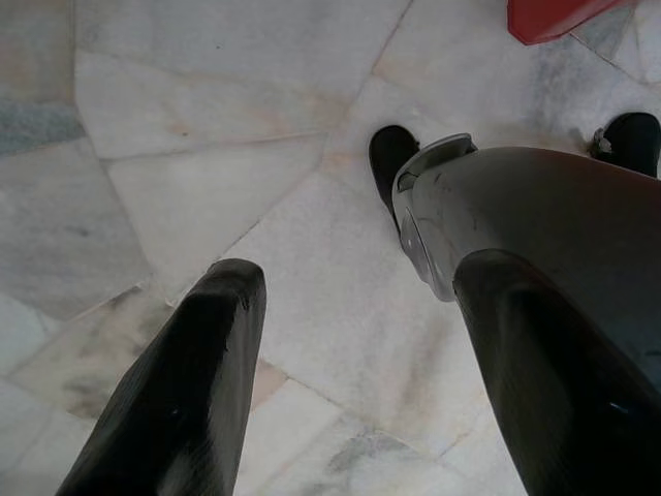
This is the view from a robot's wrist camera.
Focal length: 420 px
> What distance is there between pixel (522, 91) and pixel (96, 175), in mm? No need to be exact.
623
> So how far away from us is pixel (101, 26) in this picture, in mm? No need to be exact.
573
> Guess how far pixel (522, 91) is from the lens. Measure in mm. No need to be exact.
562
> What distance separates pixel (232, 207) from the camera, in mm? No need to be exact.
628
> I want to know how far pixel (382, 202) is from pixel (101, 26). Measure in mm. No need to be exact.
460
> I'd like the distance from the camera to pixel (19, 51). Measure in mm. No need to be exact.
589
